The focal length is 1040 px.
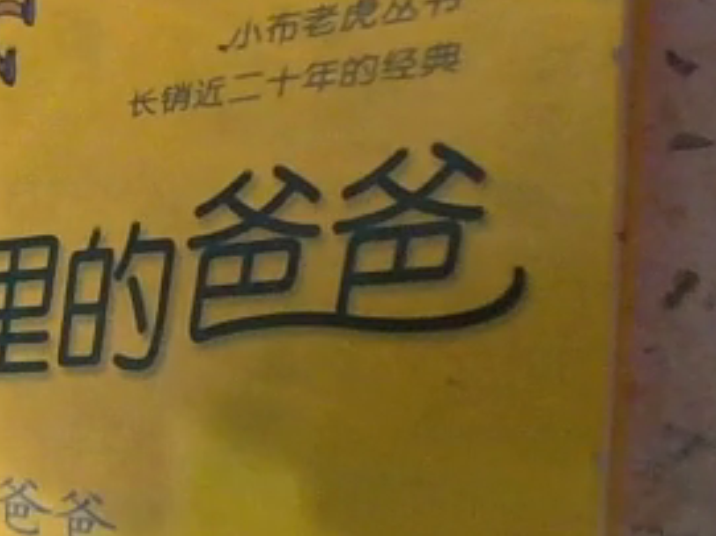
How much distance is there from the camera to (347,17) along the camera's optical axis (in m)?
0.093

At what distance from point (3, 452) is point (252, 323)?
0.118ft

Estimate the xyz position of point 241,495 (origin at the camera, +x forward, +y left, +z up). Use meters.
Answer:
(0.103, 0.011, -0.022)

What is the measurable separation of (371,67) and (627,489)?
50 mm

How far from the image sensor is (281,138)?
0.097m

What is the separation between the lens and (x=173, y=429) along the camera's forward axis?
106 millimetres

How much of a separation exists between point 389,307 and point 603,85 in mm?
27

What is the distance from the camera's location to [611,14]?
8.3cm

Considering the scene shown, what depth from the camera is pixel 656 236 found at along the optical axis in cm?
10.2

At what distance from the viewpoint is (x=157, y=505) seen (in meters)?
0.107

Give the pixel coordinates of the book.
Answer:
(120, 241)

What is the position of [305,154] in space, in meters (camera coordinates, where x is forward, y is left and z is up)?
(0.096, 0.005, 0.011)

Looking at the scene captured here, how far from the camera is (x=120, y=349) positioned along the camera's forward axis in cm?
10.8

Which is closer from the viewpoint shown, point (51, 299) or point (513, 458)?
point (513, 458)

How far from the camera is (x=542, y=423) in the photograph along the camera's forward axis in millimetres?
89
